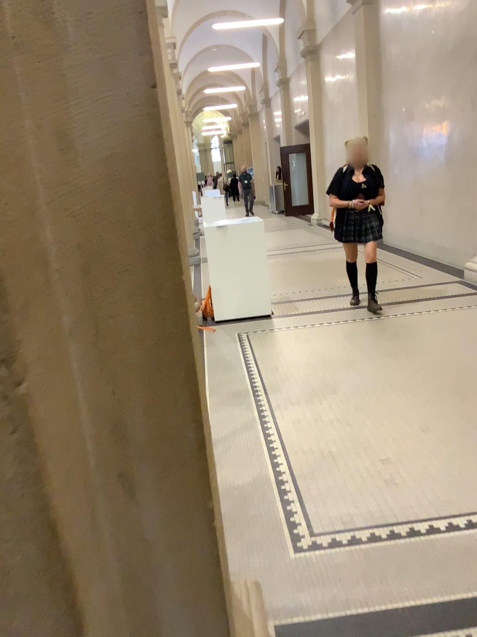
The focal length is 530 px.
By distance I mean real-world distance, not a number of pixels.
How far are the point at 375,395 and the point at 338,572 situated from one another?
1576mm

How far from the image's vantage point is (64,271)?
0.78m

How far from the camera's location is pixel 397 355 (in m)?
4.01

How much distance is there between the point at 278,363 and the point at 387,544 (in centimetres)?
214

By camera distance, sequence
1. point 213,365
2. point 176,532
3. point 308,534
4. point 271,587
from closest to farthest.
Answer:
point 176,532
point 271,587
point 308,534
point 213,365

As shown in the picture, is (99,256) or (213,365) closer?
(99,256)

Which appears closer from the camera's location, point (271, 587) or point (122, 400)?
point (122, 400)

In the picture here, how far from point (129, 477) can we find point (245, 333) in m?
4.06

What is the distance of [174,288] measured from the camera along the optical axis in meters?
0.80

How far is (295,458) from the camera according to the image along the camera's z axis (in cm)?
274

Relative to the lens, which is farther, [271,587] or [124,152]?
[271,587]

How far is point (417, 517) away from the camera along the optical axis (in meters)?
2.19

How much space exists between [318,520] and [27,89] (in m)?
2.03

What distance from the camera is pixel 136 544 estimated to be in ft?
3.02

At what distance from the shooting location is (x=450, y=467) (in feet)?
8.23

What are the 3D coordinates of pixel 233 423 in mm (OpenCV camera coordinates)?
(-36, 646, 3203)

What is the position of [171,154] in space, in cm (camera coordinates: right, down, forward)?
(-10, -24, 79)

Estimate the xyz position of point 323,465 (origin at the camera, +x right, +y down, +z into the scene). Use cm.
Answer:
(42, 75, 265)

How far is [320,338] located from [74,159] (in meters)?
3.98

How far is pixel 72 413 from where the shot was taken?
791 millimetres

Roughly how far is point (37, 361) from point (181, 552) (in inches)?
18.5

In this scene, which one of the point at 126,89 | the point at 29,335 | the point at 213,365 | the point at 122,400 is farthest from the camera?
the point at 213,365

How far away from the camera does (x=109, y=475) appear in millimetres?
881
